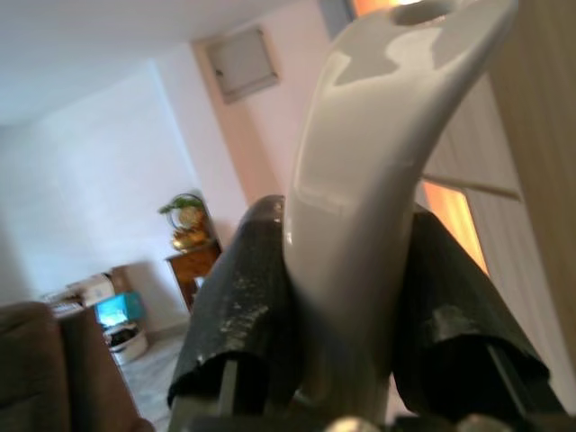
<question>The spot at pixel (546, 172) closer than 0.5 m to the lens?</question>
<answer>No.</answer>
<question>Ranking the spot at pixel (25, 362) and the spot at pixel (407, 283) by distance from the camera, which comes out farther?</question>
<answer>The spot at pixel (25, 362).</answer>
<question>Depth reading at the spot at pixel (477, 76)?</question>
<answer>0.073 m.</answer>
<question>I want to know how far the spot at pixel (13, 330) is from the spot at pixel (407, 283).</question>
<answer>1.045 m.</answer>
